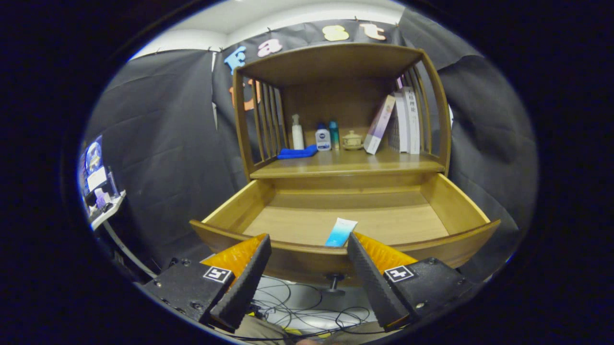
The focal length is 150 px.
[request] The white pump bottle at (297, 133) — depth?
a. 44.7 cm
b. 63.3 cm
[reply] b
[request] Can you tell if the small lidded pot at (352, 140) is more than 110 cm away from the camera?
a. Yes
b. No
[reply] b
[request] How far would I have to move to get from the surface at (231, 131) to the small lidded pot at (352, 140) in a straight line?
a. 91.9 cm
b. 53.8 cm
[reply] a
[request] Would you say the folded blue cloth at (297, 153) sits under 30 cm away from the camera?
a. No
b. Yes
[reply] a
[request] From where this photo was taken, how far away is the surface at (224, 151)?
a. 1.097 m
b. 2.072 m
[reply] a
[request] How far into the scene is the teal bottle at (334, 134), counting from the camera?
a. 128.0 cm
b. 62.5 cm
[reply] b
